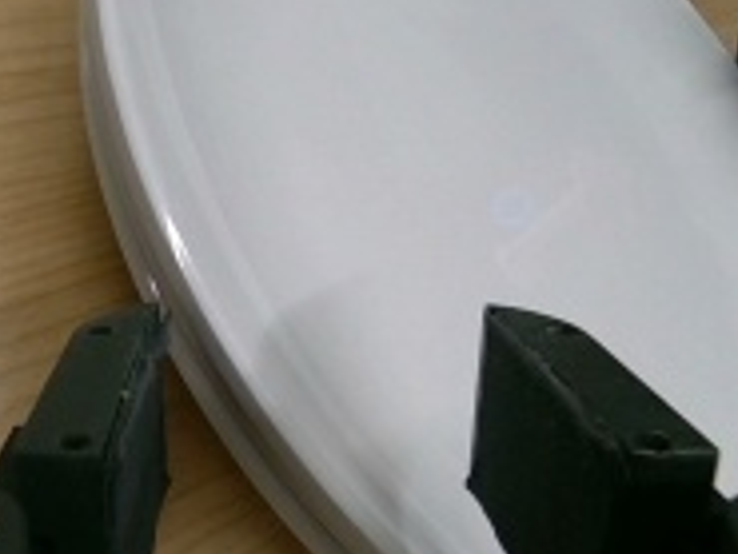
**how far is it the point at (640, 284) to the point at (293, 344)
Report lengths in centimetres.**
Somewhere around 11.3 cm.

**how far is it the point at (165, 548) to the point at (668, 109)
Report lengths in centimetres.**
Somewhere around 18.0 cm.

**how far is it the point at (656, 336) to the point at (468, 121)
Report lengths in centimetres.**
Somewhere around 6.2 cm.

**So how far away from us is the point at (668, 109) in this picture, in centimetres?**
That's 23.9 cm.

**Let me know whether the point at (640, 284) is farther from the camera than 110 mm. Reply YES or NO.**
YES

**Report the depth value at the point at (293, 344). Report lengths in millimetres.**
Close to 116 mm.

